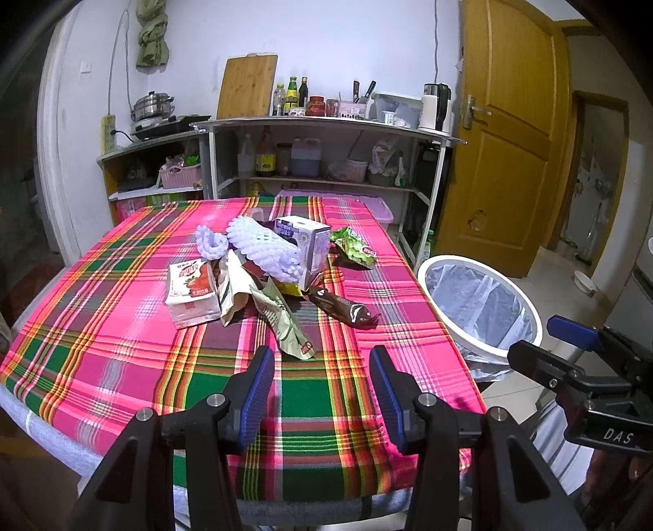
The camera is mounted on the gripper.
When the red carton at (190, 294) and point (272, 433) are compared by camera distance, the farther is the red carton at (190, 294).
Of point (294, 462) and the table at (123, 368), the more remote from the camera is the table at (123, 368).
With point (170, 126) set to zero depth, point (370, 185) sits at 42 cm.
Of point (125, 308) and point (435, 164), nearest the camera position is point (125, 308).
Between the table at (123, 368) and point (125, 308), the distance is 10 cm.
